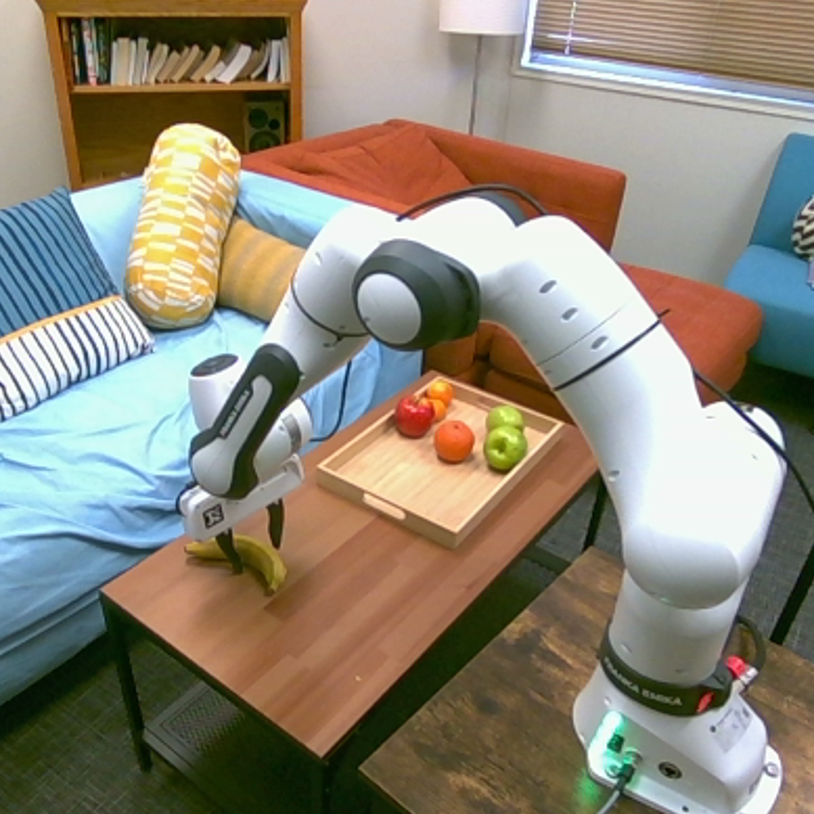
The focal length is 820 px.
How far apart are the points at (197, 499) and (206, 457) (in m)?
0.16
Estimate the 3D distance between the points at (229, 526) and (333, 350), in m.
0.41
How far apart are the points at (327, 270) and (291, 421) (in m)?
0.27
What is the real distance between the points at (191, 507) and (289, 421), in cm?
20.8
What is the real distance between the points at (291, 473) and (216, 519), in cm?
13.8
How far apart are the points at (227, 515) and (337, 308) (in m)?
0.45
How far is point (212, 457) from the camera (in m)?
1.01
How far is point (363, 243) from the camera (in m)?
0.82
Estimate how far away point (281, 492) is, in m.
1.25
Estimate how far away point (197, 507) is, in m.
1.16
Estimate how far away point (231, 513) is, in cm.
120.7
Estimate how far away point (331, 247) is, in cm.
83.9
